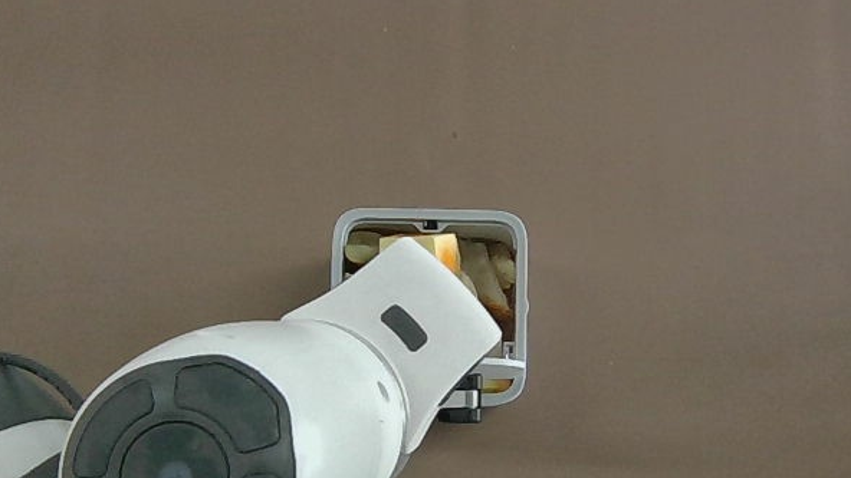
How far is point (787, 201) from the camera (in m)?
0.90
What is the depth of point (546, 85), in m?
0.92
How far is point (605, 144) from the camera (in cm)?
90.1
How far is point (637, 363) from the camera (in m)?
0.88
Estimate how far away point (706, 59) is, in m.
0.92
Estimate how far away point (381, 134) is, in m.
0.90
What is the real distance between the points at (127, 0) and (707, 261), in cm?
59.0
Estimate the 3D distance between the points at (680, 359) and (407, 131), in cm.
32.2
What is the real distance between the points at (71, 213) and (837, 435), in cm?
71.3
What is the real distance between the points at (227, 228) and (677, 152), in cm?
41.5
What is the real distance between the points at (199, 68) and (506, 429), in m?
0.44
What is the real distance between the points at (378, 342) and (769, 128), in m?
0.61
